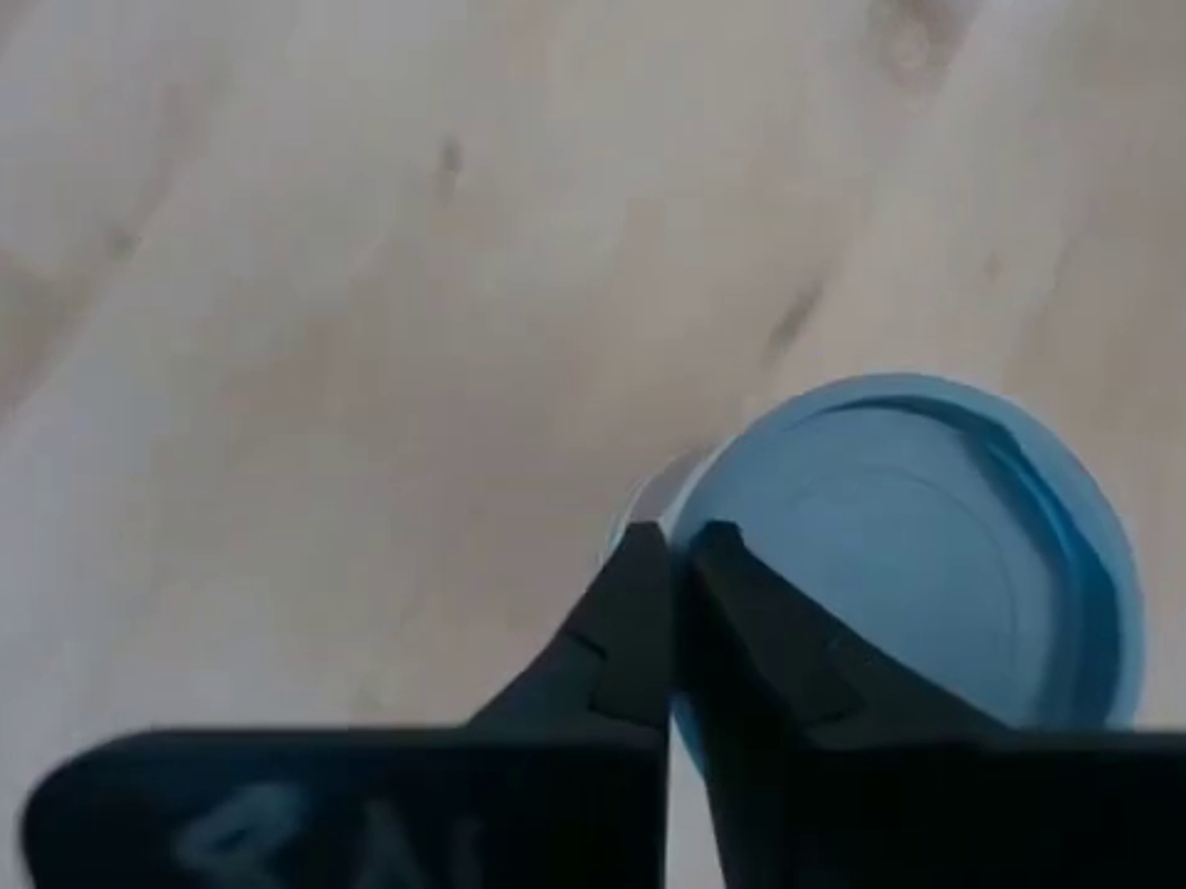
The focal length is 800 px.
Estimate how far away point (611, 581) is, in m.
0.087
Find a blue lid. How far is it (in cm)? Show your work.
Location: (900, 492)
Endpoints: (753, 427), (1139, 632)
Size in pixels = √((1139 − 753)² + (632 − 427)²) = 437 px
Real size ≈ 6.4 cm
Distance from the camera = focal length × real size ÷ size in pixels = 800 × 6.4 ÷ 437 = 11.7 cm
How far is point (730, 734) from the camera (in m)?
0.078
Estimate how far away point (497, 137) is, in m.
0.181
